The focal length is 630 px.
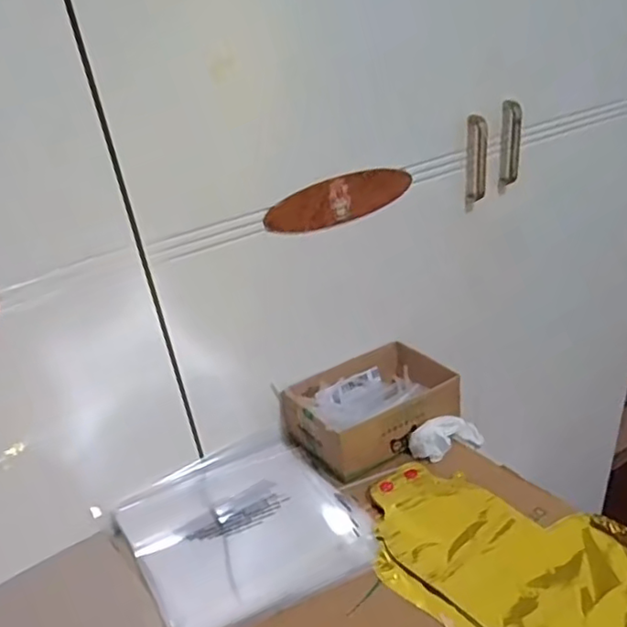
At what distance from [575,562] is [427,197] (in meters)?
1.067

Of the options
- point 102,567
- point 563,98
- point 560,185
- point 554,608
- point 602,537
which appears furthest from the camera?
point 560,185

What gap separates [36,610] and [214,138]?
53.4cm

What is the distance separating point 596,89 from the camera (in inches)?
45.06

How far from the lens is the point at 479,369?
1536mm

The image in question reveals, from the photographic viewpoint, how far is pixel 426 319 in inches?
62.37

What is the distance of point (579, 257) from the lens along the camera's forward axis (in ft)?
4.402

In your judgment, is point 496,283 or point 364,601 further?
point 496,283

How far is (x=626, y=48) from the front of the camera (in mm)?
1082

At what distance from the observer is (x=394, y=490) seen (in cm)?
66.5

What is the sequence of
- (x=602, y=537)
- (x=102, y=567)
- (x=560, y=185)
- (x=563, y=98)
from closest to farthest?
(x=602, y=537) < (x=102, y=567) < (x=563, y=98) < (x=560, y=185)

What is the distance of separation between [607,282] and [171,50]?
1.000 metres

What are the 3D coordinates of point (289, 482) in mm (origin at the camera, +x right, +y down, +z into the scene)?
(-26, 193, 699)

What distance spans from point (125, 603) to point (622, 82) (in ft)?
3.655

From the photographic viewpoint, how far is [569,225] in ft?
4.376

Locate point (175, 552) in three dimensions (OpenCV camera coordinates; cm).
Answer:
(-14.0, 24.3, 62.5)

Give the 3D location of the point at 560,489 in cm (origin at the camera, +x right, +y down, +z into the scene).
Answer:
(62.4, 44.2, 149.8)

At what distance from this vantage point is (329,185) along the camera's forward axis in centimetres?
71.4

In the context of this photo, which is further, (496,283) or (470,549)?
(496,283)

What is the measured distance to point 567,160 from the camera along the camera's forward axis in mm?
1283

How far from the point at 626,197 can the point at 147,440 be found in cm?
102.5

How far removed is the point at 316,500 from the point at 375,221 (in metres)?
0.980

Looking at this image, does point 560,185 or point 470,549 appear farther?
point 560,185
